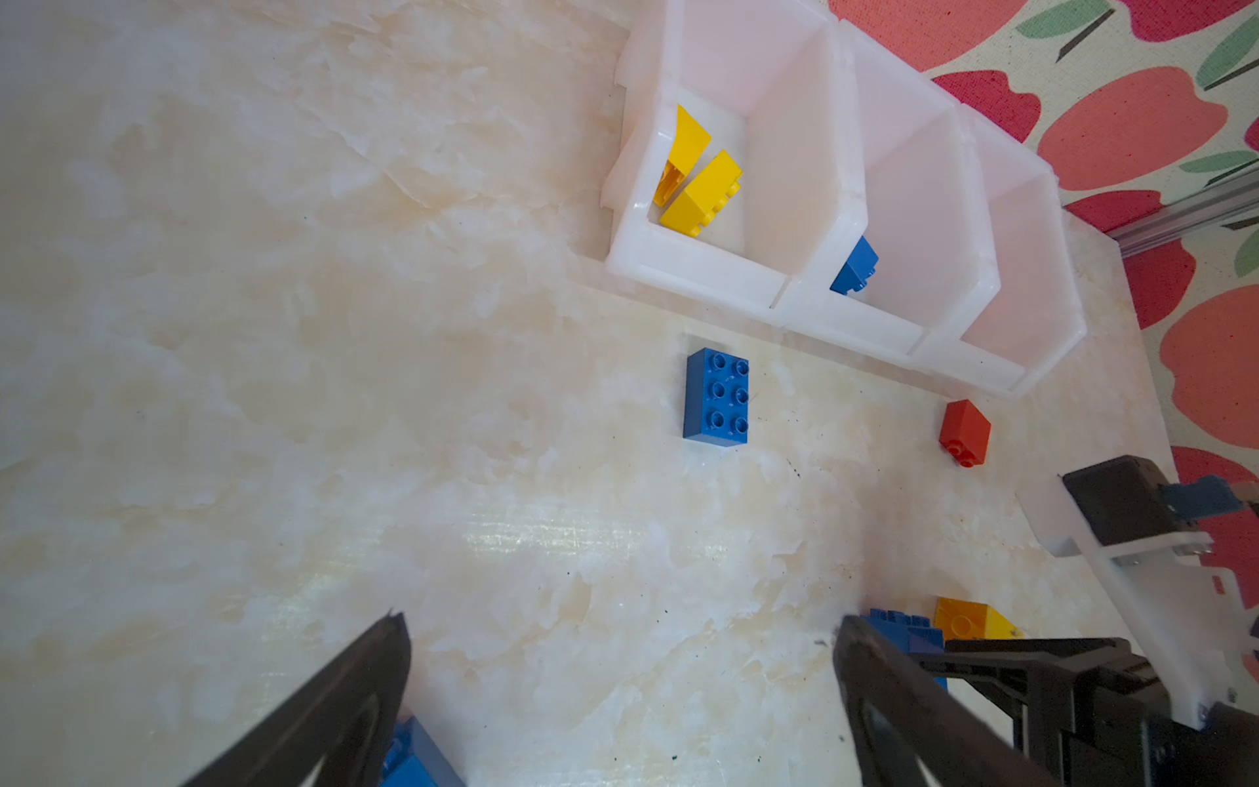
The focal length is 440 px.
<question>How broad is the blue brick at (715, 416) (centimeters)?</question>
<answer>Just about 3.7 centimetres.</answer>
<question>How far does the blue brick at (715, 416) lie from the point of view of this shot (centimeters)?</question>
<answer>Somewhere near 24.7 centimetres.</answer>
